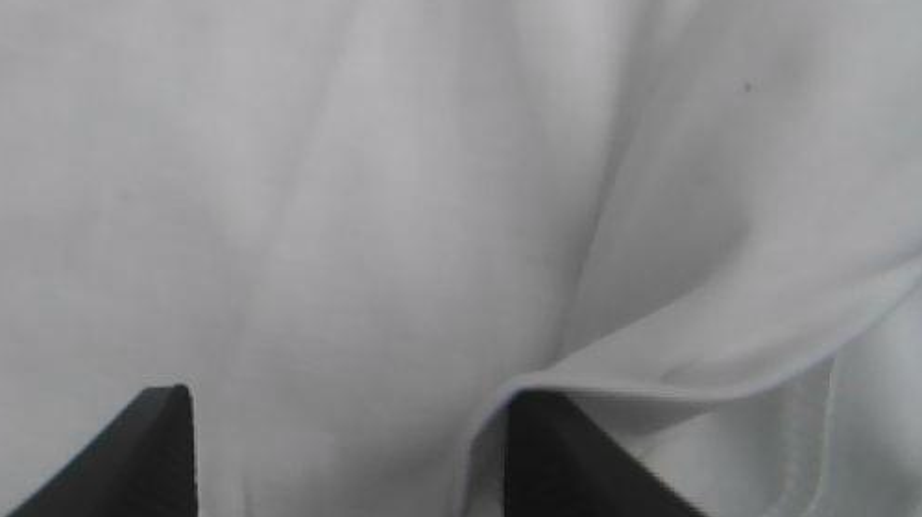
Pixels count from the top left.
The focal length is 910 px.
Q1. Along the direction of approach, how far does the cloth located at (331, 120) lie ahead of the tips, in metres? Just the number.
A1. 0.079

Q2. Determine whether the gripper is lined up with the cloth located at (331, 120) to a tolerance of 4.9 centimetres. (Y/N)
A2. Y.

